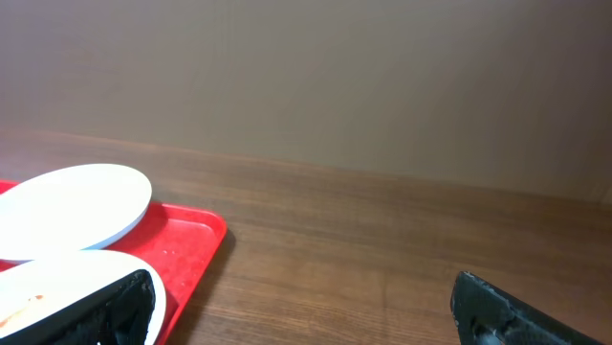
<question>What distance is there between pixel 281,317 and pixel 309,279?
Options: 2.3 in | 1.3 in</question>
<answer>2.3 in</answer>
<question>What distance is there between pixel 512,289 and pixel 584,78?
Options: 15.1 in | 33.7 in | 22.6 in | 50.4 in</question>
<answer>15.1 in</answer>
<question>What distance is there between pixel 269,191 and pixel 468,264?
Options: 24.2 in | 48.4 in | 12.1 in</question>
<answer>12.1 in</answer>
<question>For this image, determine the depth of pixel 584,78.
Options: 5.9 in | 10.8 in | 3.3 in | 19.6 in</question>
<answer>19.6 in</answer>
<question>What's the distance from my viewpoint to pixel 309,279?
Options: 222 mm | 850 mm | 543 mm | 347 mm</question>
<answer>347 mm</answer>
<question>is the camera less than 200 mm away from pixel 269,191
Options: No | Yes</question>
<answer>No</answer>
